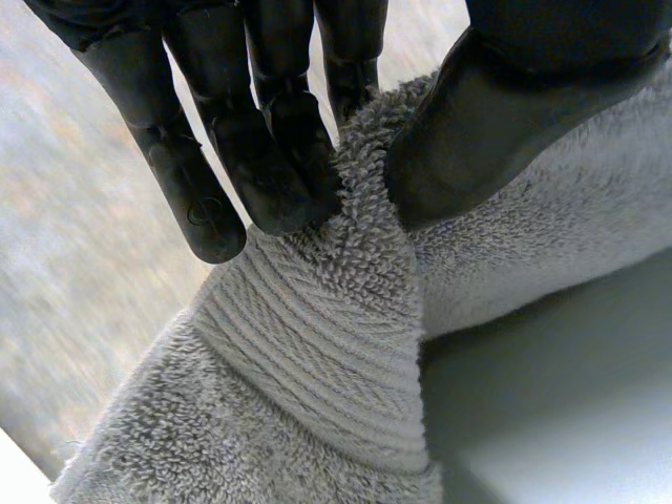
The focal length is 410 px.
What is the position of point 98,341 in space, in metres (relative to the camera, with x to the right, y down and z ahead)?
(-0.305, 0.110, 0.523)

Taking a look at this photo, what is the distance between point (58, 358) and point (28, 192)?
209mm

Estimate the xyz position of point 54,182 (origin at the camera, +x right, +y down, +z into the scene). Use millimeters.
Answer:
(-354, -92, 512)

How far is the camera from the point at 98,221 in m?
0.52

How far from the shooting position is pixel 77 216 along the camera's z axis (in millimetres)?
518

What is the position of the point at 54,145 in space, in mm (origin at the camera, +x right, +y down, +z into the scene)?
(-354, -138, 511)

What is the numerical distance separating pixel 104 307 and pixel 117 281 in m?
0.04

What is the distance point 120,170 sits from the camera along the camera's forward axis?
0.53 m

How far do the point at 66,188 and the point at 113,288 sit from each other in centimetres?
13.8

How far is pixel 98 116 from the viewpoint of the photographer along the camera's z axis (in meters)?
0.53

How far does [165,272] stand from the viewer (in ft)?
1.79

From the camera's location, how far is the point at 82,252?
1.703 feet

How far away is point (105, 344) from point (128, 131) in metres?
0.28

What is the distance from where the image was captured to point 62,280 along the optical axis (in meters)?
0.51

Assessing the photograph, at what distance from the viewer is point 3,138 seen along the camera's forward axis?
498 mm

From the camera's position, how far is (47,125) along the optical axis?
0.51 metres

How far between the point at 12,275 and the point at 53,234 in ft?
0.22

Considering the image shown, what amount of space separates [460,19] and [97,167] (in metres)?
0.59
